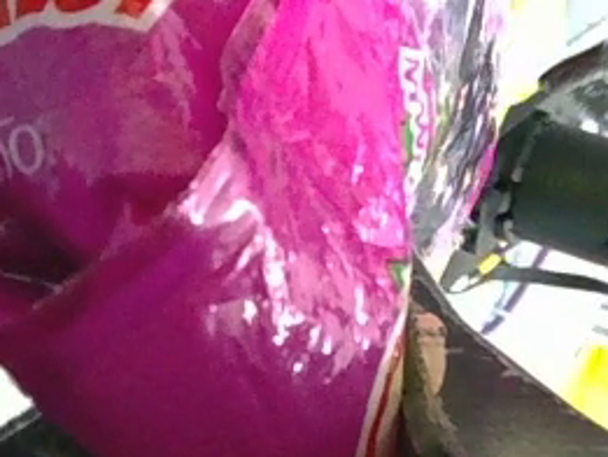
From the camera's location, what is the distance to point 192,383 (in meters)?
0.072

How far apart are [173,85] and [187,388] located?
0.022 metres

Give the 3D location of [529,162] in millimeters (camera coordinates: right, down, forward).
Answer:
(109, -32, 481)

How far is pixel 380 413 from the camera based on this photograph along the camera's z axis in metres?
0.086

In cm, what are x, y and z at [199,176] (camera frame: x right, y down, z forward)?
(-0.7, -0.4, 7.2)

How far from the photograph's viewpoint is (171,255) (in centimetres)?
6.9

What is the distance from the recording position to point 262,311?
0.074 m

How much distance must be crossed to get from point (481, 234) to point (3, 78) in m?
0.434

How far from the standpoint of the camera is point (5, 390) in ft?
0.816

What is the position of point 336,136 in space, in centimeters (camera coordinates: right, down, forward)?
(0.3, -0.8, 8.6)

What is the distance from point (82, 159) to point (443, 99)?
51mm

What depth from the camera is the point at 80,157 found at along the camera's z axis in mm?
74

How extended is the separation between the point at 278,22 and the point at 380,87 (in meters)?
0.015

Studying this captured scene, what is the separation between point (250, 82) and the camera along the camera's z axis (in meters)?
0.078

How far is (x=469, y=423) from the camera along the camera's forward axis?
0.082 meters

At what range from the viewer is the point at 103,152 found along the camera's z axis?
7.4cm

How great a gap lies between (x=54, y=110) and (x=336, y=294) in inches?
1.03
